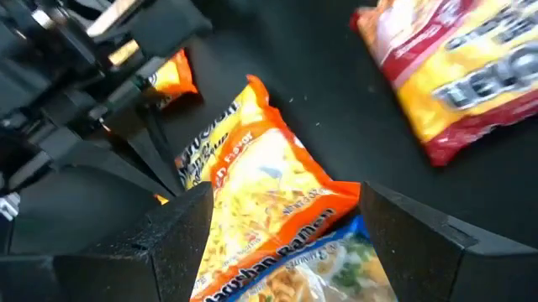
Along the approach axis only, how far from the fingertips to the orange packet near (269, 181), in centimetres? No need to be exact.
4cm

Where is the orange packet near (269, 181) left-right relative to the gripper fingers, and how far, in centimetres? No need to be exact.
Left by 1cm

